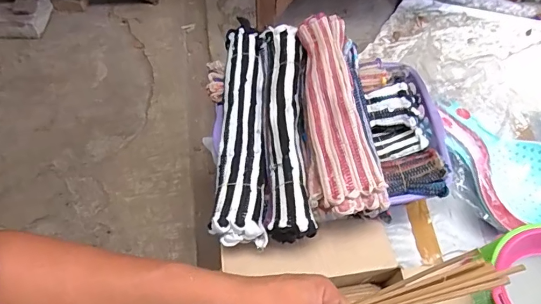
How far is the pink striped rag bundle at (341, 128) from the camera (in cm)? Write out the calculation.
Opposite edges: (309, 16), (358, 213)
Real span ≈ 34.8 cm
Apparent span = √((358 - 309)² + (213 - 16)²) = 203 px
Focal length ≈ 420 px
Depth = focal length × real span / apparent span = 420 × 34.8 / 203 = 72.0 cm
